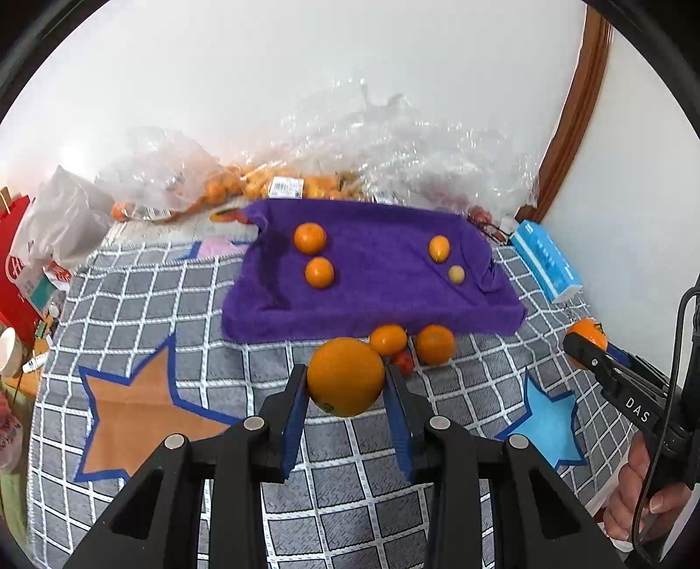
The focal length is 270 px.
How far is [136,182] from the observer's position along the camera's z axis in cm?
21.8

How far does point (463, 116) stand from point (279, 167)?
390mm

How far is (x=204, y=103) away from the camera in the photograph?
0.320 m

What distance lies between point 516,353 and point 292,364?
0.880 feet

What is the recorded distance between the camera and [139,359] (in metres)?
0.204

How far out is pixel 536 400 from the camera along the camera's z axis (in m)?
0.253

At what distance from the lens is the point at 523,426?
225 millimetres

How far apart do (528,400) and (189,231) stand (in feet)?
1.640

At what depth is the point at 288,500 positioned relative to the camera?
0.159 meters

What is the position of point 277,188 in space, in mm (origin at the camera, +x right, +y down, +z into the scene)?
(-109, -184, 393)

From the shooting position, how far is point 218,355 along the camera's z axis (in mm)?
225

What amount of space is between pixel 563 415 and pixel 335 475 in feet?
0.962

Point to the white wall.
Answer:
(306,66)

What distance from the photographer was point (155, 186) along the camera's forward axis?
23.9cm

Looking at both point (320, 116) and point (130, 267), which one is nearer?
point (130, 267)

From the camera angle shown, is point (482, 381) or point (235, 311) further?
point (482, 381)

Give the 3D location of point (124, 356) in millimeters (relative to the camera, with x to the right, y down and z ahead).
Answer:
(-224, 53, 201)

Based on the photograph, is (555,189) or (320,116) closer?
(320,116)
